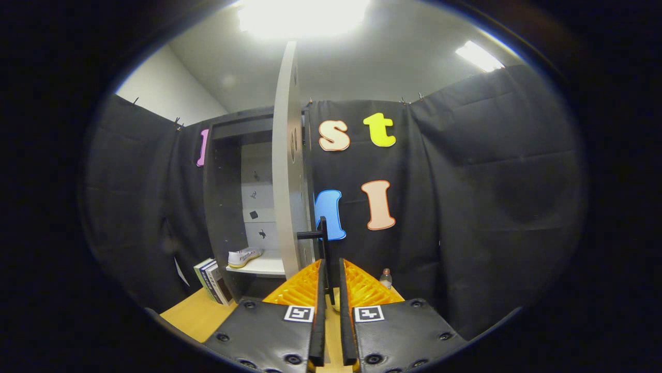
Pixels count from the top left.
What's the depth to the white shoe near <244, 256>? Roughly is fine. -> 510 millimetres.
what is distance of the spot at <446, 102> to the camera
Roughly is fine. -> 688 millimetres.
Say the depth of the dark shoe cabinet near <223, 197>. Roughly is fine. -> 551 millimetres.
The white shelf near <265, 268> to the white shoe near <244, 256>, how far? Roughly is fine. -> 92 millimetres.
